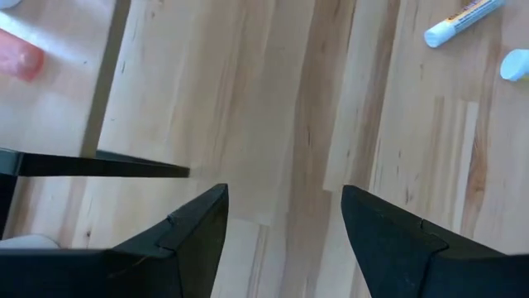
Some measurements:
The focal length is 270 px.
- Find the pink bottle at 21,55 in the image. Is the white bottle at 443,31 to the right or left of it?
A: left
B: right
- B
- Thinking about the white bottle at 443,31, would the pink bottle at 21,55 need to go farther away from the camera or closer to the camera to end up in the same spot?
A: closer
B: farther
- B
